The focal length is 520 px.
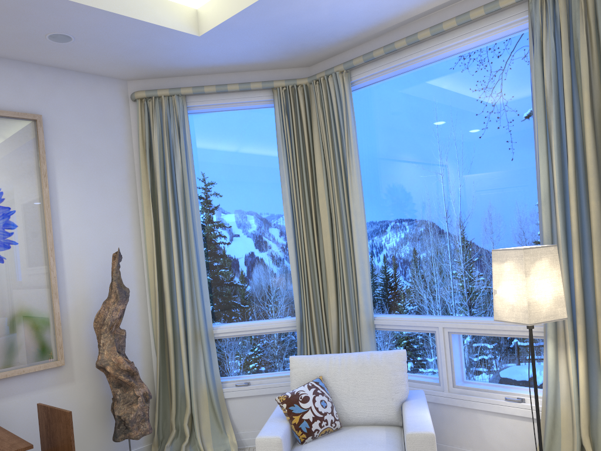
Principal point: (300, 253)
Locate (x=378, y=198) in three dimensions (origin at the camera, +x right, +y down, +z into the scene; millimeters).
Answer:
(492, -343, 3265)

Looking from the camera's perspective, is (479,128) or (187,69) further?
(187,69)

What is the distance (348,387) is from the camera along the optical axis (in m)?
2.69

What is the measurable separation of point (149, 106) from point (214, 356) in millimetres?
1698

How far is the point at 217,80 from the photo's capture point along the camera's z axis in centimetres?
347

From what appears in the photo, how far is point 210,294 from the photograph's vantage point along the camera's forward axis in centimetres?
355

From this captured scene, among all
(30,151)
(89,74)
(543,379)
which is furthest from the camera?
(89,74)

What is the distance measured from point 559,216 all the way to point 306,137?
1.67 m

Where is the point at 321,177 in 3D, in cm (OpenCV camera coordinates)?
(14, -50, 340)

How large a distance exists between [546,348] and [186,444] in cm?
219

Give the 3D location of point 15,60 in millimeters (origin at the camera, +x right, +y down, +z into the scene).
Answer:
(-1624, -1101, 2962)

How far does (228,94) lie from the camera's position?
11.4 ft

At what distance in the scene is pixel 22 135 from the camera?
2954 mm

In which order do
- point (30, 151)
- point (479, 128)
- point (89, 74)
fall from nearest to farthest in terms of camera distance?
point (479, 128)
point (30, 151)
point (89, 74)

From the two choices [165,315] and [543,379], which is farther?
[165,315]

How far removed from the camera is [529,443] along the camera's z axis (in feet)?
8.61

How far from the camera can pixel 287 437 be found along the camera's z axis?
2.43 m

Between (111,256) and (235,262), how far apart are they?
793 mm

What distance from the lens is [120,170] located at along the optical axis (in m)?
3.38

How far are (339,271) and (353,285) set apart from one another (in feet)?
0.42

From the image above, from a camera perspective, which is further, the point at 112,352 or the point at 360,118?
the point at 360,118

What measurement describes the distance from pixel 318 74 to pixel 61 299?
210 centimetres

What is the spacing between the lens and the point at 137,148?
345cm
